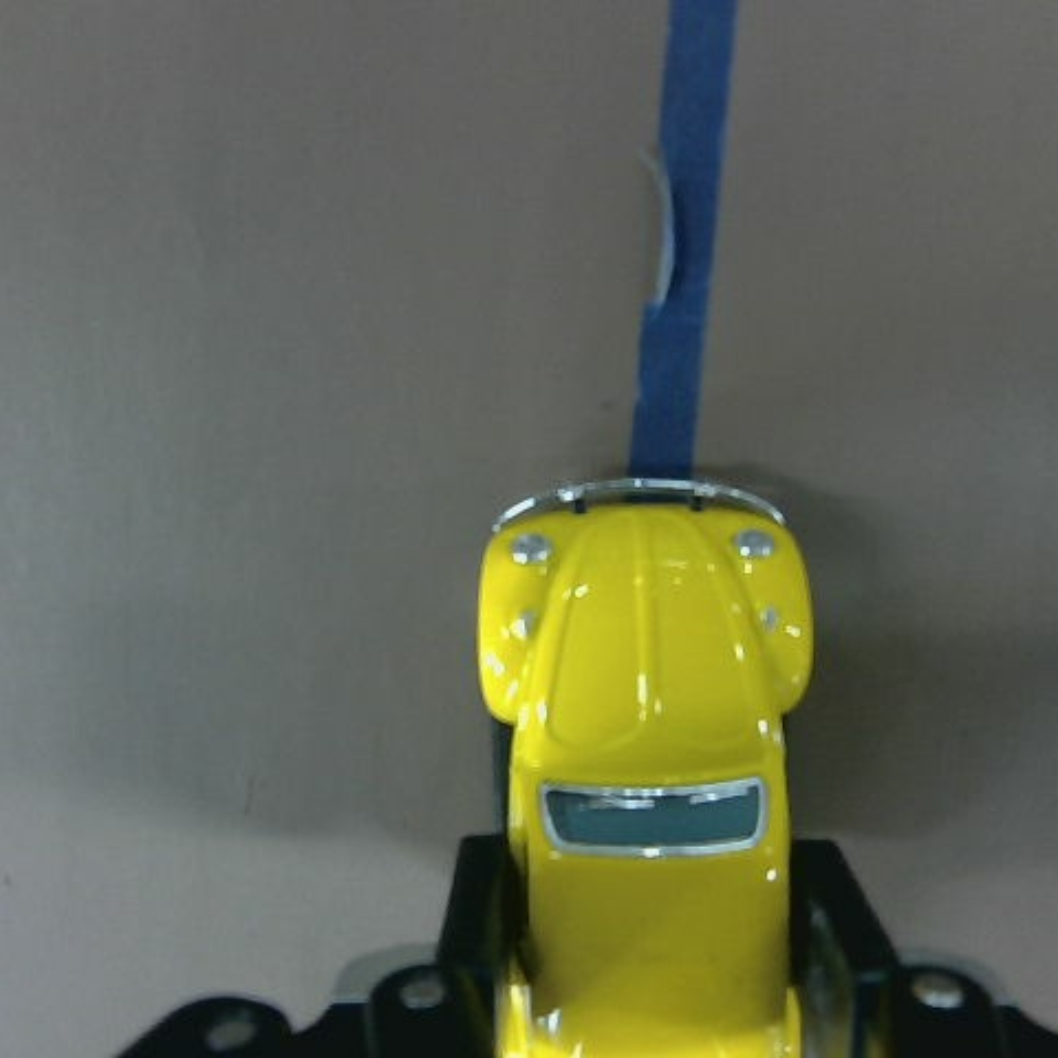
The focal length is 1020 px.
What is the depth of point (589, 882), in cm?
13.0
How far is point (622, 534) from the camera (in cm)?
14.3
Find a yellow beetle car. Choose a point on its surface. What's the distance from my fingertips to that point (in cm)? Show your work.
Where the fingertips would meet: at (647, 898), depth ≈ 16.0 cm
Yellow beetle car: at (642, 605), depth ≈ 13.9 cm
Ahead = object depth − fingertip depth = 13.9 − 16.0 = -2.1 cm
Right of the fingertips ≈ -0.2 cm
Down from the fingertips ≈ -4.8 cm
Straight-line distance = √(ahead² + right² + down²) = √((-2.1)² + (-0.2)² + (-4.8)²) = 5.2 cm
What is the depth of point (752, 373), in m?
0.159
